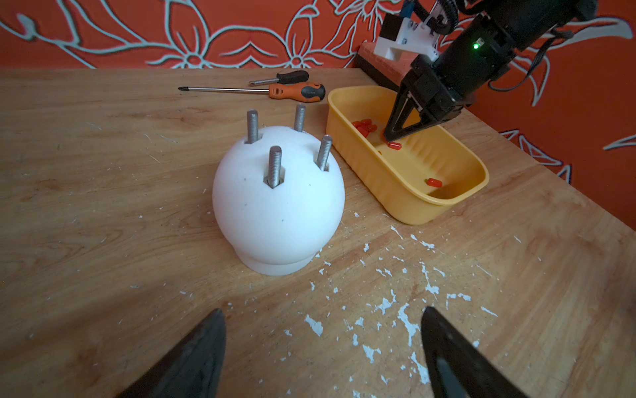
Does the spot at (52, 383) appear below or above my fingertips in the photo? below
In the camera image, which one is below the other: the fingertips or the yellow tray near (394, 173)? the fingertips
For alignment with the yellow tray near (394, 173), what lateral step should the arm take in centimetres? 8.6 centimetres to the right
